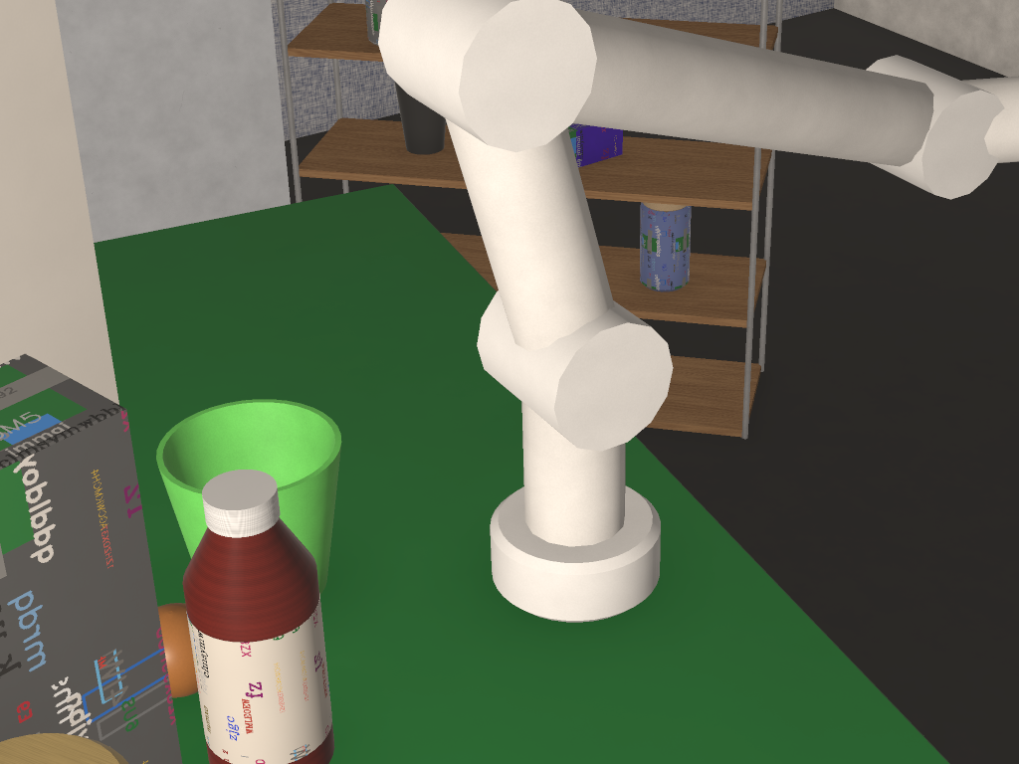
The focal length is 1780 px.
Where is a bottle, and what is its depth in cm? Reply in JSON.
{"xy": [257, 630], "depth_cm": 71.6}
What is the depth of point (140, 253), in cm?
122.6
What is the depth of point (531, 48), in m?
0.700
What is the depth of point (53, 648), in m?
0.663
